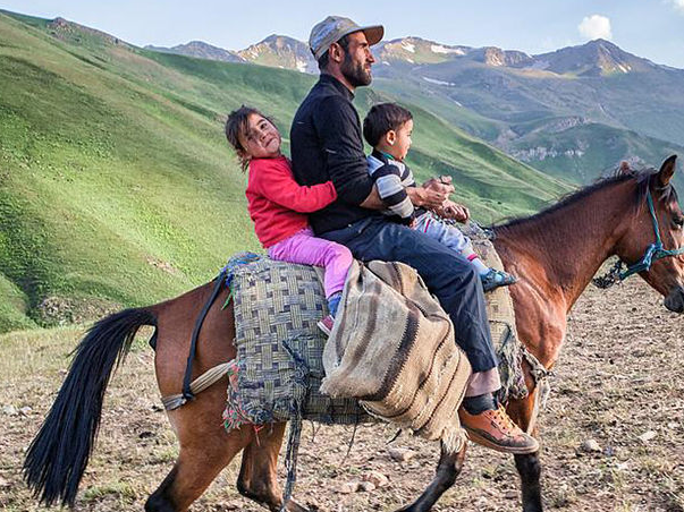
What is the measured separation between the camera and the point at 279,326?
4.30 metres

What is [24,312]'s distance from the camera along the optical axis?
26.8 m

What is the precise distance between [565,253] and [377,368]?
91.4 inches

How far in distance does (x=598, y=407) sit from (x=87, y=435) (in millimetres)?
5508

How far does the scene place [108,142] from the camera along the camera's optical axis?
150 ft

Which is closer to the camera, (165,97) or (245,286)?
(245,286)

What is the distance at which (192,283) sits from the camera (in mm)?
32007

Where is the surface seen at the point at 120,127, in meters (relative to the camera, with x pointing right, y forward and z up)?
(-14.98, 48.59, 8.83)

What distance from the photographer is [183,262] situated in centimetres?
3484

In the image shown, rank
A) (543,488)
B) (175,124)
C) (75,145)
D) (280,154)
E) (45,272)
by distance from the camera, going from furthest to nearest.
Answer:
(175,124)
(75,145)
(45,272)
(543,488)
(280,154)

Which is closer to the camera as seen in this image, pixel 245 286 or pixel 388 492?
pixel 245 286

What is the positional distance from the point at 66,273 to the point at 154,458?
922 inches

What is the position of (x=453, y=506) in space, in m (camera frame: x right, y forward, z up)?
(0.97, 5.54, -2.18)

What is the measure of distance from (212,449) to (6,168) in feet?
123

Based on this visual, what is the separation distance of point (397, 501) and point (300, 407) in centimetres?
216

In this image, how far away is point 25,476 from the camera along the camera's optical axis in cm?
478

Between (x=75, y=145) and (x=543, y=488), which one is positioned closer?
(x=543, y=488)

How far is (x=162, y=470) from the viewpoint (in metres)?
7.10

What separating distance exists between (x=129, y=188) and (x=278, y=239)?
38.2 metres

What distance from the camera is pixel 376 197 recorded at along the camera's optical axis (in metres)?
4.28

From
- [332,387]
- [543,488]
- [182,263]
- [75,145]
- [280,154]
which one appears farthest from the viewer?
[75,145]

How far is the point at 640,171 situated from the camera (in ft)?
18.1

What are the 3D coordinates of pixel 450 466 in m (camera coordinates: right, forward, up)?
(0.85, 4.96, -1.63)
